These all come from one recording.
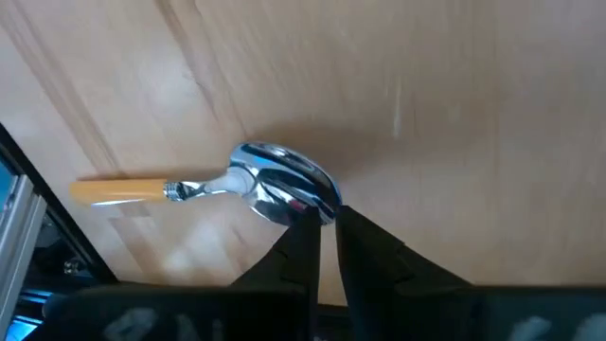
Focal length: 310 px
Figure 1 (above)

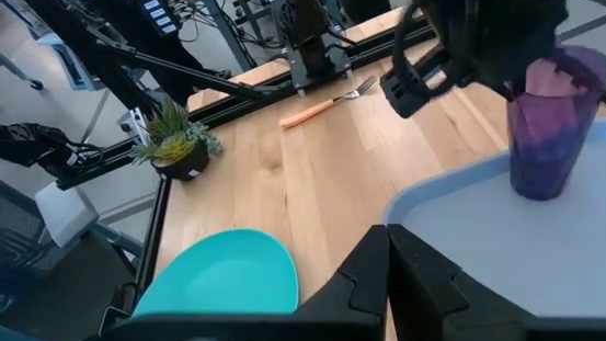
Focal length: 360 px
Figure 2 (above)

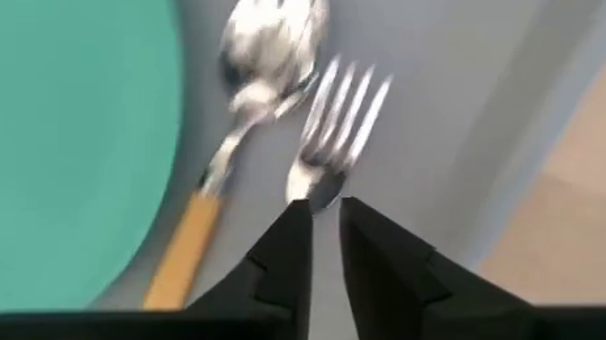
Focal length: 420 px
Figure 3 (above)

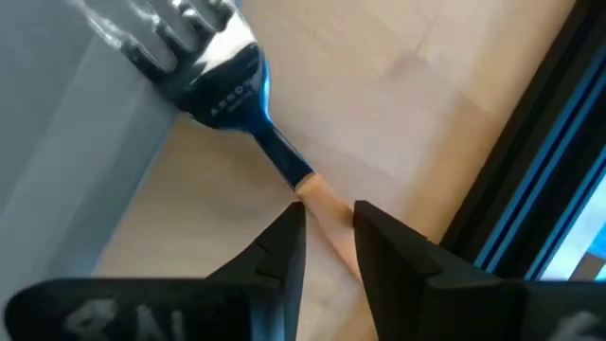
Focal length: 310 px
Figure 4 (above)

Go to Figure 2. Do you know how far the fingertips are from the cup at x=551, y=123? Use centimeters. 29.0cm
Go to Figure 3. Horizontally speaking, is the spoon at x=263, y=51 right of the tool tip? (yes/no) no
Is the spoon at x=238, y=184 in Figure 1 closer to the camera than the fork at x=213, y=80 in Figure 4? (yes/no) no
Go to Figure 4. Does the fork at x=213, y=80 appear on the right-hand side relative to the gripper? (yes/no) no
